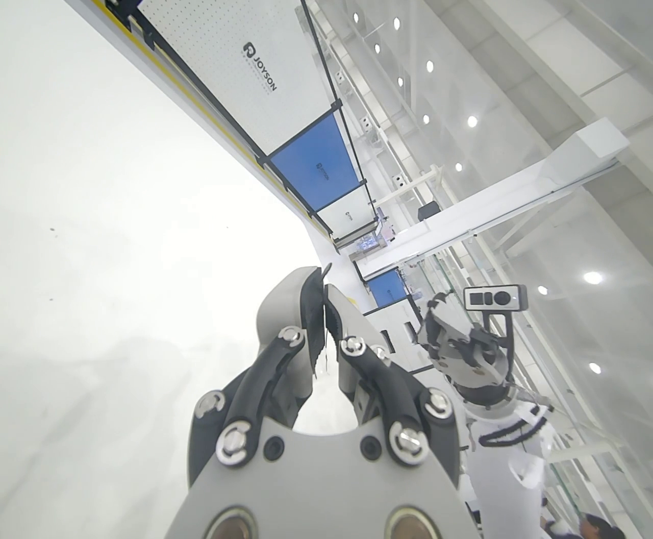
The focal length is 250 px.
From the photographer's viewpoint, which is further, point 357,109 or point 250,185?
point 357,109

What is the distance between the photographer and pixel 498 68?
113.86 inches

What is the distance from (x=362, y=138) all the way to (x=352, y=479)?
580.5 centimetres

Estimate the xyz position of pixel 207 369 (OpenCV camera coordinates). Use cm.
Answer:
(-10.2, 7.6, 21.1)

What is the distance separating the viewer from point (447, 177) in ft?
15.171

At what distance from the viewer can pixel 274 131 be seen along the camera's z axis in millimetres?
2278

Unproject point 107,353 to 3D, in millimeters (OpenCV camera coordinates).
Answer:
(-138, 43, 147)

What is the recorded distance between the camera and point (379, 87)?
4.828m

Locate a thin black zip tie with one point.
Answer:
[326,268]

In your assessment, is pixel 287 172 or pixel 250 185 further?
pixel 287 172

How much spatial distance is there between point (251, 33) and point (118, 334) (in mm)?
2287

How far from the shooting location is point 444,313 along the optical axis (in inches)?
9.18

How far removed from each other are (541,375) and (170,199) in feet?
19.036

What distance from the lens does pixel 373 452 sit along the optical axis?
0.062m

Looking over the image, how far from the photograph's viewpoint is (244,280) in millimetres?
329

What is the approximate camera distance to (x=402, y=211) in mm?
4947

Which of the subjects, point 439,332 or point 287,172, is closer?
point 439,332

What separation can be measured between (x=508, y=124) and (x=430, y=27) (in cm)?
205.0
